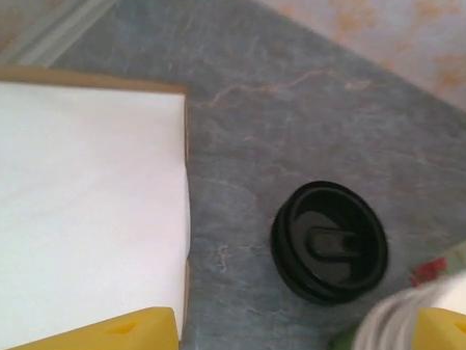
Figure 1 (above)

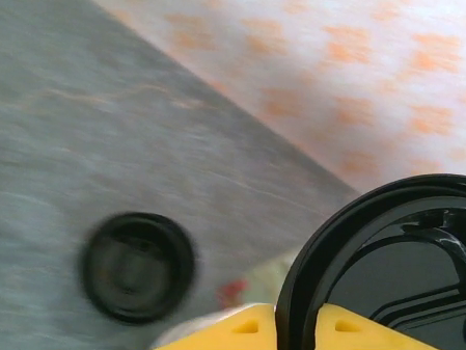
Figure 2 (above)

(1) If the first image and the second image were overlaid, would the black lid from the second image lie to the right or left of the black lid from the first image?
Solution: left
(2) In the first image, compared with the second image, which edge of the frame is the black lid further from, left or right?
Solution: left
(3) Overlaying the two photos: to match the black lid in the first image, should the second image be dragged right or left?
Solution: right
